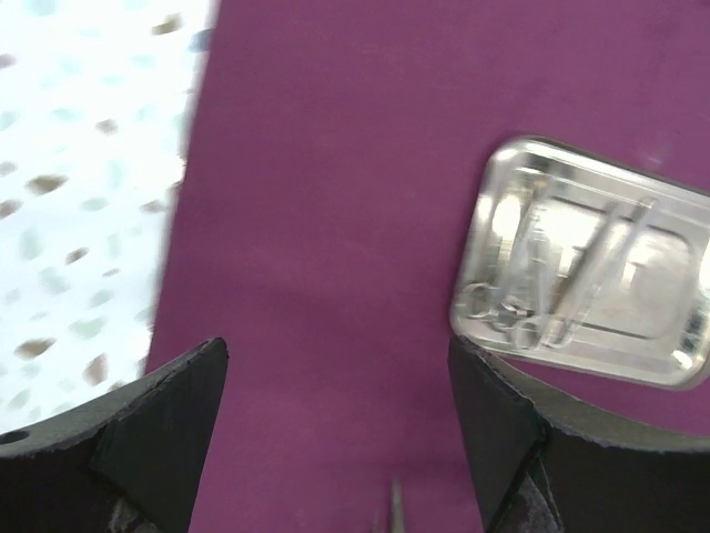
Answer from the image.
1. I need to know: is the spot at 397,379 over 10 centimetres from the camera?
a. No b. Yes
b
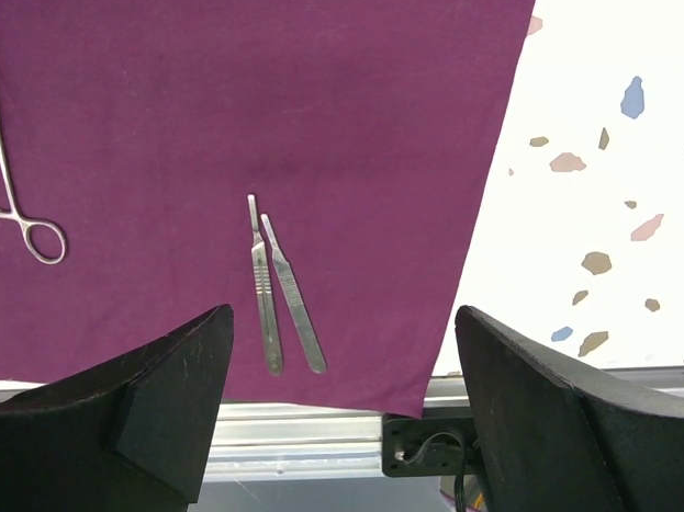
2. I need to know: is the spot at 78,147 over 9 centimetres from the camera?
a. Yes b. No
a
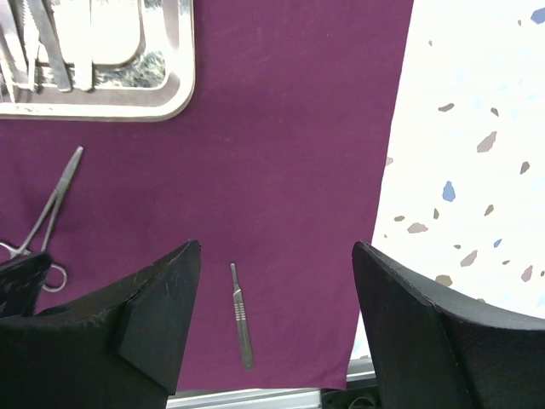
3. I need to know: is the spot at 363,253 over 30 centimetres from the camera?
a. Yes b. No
b
